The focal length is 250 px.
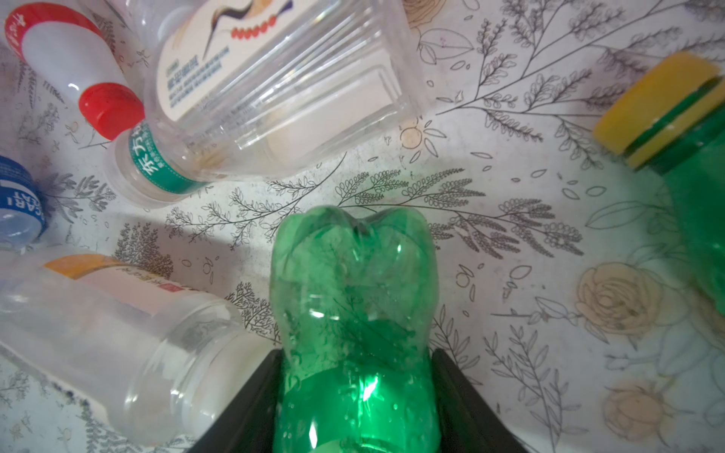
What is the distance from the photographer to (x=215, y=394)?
0.095 meters

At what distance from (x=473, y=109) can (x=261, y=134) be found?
94mm

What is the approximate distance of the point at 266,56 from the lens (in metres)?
0.075

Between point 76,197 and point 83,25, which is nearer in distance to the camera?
point 83,25

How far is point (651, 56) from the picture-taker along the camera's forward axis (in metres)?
0.101

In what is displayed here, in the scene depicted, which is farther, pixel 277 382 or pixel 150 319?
pixel 150 319

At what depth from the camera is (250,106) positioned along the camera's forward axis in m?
0.085

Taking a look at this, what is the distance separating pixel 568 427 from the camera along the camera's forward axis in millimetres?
101

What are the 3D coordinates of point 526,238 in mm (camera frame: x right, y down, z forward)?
(72, 7, 109)

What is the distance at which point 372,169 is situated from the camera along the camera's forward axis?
0.130m

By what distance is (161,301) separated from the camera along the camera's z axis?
4.50 inches

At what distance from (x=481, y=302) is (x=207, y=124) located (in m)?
0.128

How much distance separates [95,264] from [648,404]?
25.5 centimetres

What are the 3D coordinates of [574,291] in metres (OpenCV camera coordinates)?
(0.088, 0.027, 0.103)

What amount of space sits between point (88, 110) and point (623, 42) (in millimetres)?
274

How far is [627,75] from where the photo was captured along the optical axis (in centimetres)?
10.2

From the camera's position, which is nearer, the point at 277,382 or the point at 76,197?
the point at 277,382
